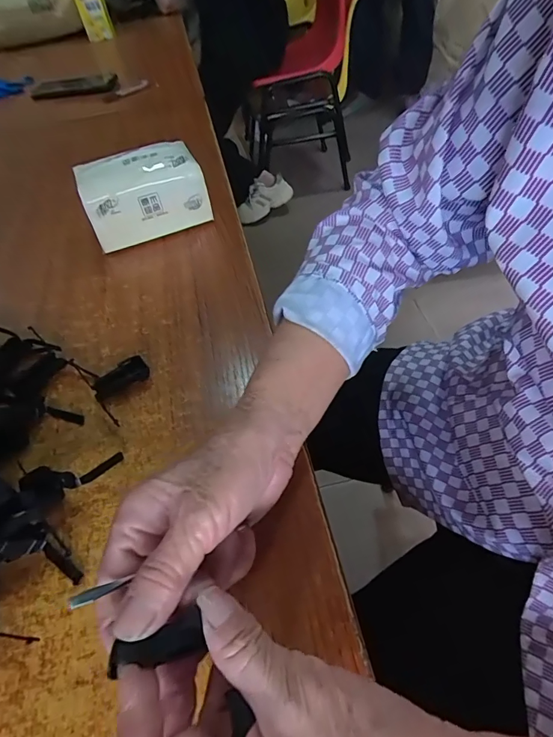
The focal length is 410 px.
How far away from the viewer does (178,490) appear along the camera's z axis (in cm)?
20.5

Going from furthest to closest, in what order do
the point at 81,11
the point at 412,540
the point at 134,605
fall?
the point at 81,11
the point at 412,540
the point at 134,605

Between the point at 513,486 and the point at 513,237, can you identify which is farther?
the point at 513,486

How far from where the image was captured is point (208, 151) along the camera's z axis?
1.984 ft

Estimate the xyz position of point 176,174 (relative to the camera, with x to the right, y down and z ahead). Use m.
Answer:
(-0.109, -0.212, 0.449)

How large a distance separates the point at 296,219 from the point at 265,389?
4.703 ft

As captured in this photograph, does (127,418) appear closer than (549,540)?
No

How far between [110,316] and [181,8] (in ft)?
4.428

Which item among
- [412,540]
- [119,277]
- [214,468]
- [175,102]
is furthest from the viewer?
[412,540]

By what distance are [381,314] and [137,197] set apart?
303 mm

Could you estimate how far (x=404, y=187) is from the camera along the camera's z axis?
27.9cm

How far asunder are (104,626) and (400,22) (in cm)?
217.2

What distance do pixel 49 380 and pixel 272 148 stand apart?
132.5cm

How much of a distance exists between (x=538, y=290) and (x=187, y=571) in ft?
0.721

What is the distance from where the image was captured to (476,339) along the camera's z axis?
1.414 ft

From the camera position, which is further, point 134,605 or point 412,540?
point 412,540

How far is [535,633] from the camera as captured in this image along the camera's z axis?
290 mm

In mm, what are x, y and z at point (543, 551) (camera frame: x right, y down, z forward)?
(181, 124, 279)

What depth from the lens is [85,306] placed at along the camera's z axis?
425mm

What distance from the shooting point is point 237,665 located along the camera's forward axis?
6.48 inches

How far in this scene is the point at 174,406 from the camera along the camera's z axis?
33.7 cm

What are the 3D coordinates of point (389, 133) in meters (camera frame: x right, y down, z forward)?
(0.077, -0.161, 0.281)

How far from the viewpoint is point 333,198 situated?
64.37 inches
